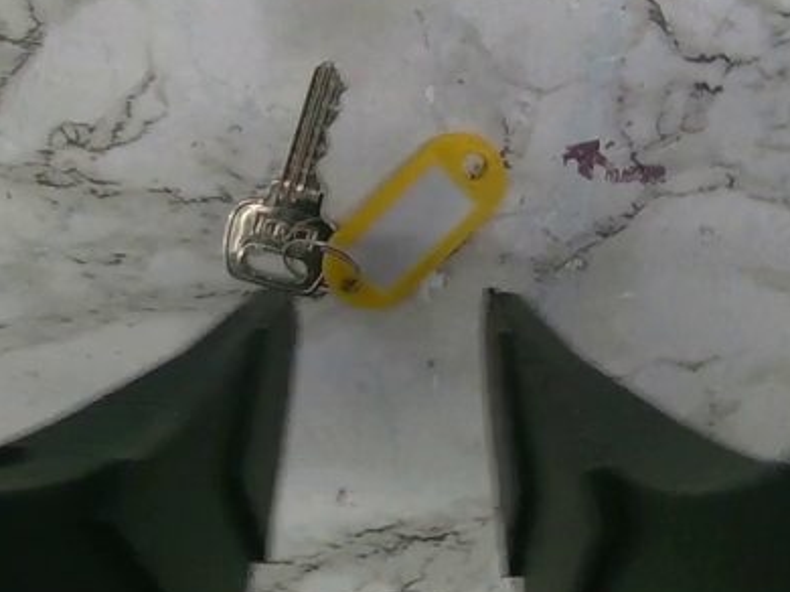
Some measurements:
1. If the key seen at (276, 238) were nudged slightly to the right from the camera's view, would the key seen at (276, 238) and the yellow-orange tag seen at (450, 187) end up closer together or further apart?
Closer together
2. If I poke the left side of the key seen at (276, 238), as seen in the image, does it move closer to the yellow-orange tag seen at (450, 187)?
Yes
